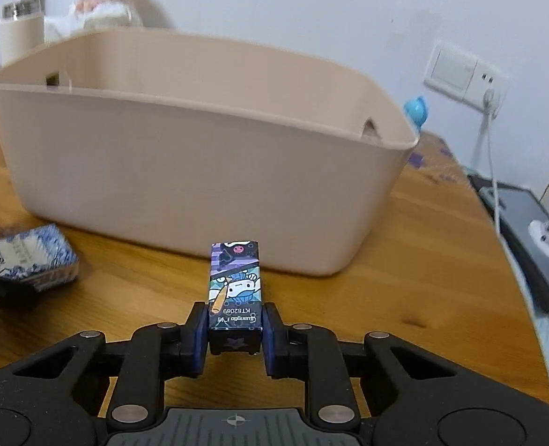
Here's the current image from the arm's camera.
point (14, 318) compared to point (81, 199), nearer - point (14, 318)
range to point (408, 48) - 0.538 m
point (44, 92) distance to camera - 0.154 m
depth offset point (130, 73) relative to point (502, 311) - 0.057 m
